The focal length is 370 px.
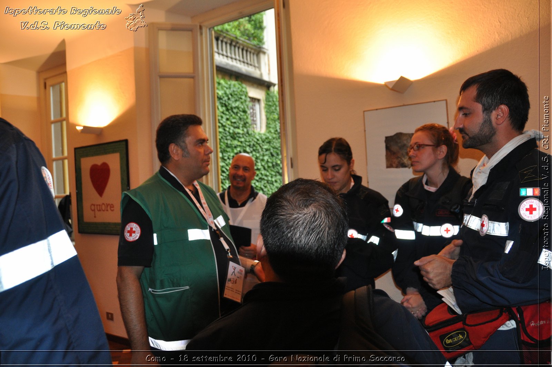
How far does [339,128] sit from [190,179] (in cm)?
173

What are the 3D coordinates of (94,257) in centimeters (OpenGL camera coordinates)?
(-235, -96, -477)

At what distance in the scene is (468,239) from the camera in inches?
63.4

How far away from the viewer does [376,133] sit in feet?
10.4

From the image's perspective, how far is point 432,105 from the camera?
2947 millimetres

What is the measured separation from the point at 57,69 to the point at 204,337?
5838 millimetres

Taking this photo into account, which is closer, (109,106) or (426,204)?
(426,204)

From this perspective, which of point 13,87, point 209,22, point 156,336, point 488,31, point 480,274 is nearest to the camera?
point 480,274

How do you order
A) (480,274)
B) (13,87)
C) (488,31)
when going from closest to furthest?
(480,274) → (488,31) → (13,87)

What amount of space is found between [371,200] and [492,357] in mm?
1108

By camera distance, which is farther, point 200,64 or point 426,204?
point 200,64

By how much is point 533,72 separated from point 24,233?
304 centimetres

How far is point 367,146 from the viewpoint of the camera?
324 cm

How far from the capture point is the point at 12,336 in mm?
800

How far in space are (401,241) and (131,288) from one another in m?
1.56

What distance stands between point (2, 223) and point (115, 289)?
13.8 ft

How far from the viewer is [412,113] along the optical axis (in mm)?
3043

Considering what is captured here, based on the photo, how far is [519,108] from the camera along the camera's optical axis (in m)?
1.60

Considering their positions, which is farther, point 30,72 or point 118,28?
point 30,72

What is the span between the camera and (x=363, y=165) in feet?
10.7

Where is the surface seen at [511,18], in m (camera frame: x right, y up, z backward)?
(1.67, 1.17, -2.61)

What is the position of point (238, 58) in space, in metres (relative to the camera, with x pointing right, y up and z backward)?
(-1.29, 4.31, -12.67)

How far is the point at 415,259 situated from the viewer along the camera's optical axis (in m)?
2.24
